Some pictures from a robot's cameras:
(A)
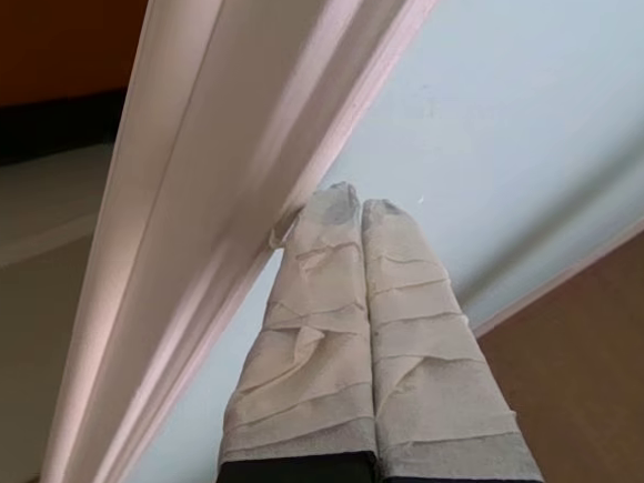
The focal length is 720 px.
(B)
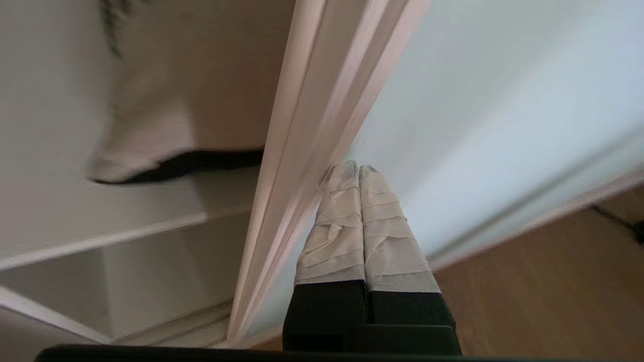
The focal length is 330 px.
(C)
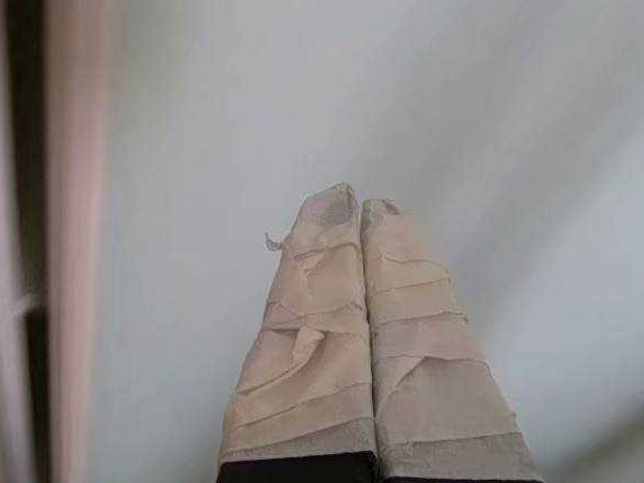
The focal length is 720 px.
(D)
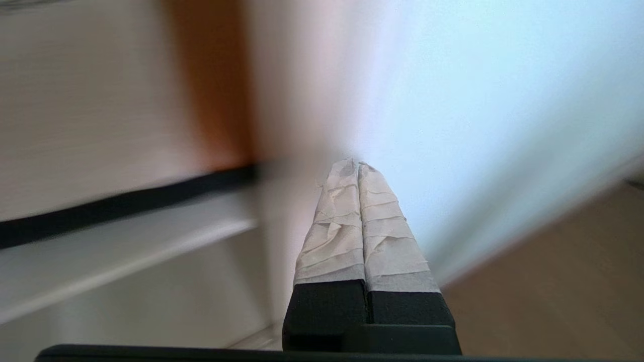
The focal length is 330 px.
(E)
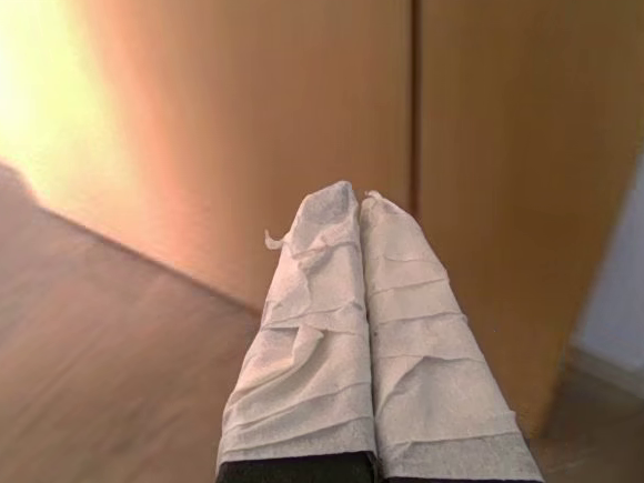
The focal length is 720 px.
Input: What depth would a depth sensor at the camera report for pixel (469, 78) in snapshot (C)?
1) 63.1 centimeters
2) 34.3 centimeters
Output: 2
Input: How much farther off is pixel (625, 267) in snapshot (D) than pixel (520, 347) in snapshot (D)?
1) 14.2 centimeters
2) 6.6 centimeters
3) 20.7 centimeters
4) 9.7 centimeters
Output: 3
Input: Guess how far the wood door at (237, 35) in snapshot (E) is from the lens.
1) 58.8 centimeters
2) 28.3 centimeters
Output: 1
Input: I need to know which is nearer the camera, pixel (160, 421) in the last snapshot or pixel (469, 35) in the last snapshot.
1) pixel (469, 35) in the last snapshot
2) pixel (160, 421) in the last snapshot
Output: 1
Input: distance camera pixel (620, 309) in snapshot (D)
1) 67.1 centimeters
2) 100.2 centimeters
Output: 2
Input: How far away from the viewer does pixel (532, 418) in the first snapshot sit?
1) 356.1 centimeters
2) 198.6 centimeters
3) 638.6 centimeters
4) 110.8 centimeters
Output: 4
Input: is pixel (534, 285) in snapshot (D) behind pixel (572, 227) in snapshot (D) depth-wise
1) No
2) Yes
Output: 1
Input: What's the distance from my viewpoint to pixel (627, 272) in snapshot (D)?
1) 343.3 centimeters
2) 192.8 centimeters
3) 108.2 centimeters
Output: 3
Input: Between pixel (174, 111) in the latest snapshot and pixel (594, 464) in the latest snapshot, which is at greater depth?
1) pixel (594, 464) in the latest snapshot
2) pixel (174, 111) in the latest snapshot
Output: 1
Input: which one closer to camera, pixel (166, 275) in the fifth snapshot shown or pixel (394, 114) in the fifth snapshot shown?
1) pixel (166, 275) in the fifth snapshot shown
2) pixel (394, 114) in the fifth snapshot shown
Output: 2
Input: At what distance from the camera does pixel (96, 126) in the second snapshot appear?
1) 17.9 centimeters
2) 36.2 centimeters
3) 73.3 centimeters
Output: 2
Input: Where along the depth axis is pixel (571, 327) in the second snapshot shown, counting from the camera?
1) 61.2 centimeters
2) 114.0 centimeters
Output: 2
